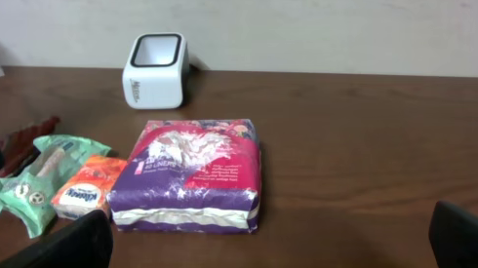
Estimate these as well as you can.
Q1. Could you estimate how far the orange packet at x=79, y=198 is from the fingertips of the gripper in centimeters? Answer in JSON.
A1. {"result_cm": 25.7}

Q2. What distance is the teal packet at x=23, y=193 from the robot's fingertips in centimeters? Answer in JSON.
A2. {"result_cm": 29.6}

